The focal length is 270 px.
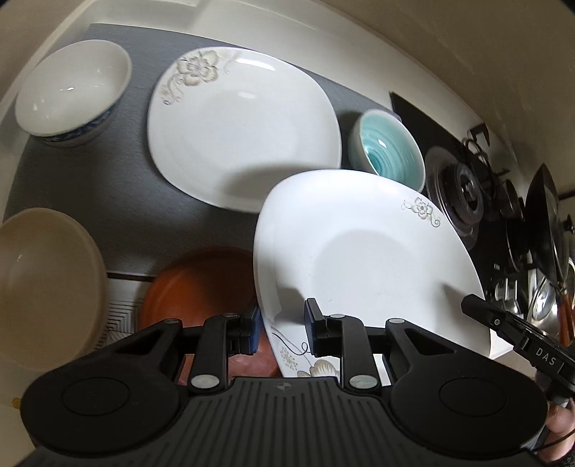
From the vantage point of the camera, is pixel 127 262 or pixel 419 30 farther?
pixel 419 30

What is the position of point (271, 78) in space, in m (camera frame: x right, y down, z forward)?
(-0.015, -0.195, 0.282)

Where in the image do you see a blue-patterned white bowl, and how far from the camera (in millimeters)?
(76, 93), 188 millimeters

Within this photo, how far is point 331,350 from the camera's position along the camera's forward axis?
103 mm

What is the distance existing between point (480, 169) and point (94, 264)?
0.774 m

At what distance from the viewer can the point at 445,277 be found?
21.2 cm

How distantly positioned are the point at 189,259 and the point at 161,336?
0.480 feet

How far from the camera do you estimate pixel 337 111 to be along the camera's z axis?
335 millimetres

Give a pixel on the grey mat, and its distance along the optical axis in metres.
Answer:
(119, 201), 0.206 metres

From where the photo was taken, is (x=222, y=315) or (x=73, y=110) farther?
(x=73, y=110)

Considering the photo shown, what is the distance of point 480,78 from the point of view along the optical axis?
1.318 ft

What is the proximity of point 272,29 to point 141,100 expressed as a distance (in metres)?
0.254

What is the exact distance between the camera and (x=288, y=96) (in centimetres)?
29.0

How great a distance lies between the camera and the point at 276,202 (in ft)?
0.581

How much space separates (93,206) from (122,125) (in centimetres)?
8.5

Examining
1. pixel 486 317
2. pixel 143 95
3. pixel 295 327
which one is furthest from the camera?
pixel 143 95

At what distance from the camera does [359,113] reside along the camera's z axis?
0.354 metres

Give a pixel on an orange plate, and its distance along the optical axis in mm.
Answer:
(201, 287), 222 mm

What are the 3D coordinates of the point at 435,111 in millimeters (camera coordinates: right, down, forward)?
(341, -294, 492)

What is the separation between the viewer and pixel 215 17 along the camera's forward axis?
290 mm

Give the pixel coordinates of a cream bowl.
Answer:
[43,287]
